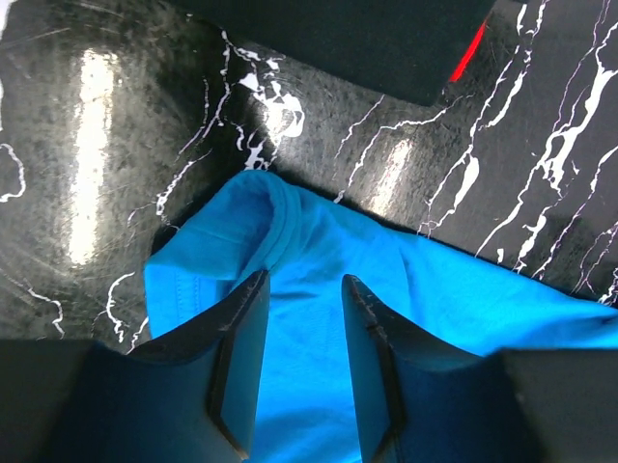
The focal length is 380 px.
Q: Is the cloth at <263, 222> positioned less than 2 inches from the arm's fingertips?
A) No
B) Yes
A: B)
